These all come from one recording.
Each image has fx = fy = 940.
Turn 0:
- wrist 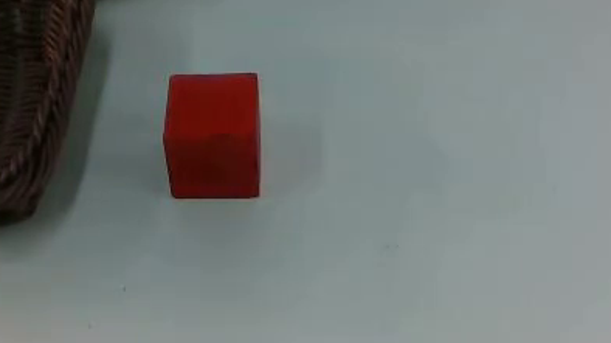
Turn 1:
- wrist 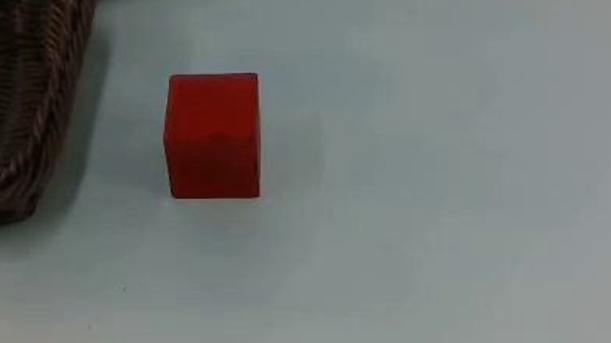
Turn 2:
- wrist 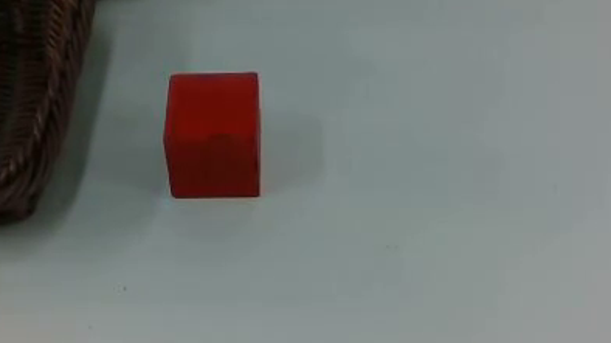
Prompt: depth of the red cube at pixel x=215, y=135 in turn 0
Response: 19.0 inches.

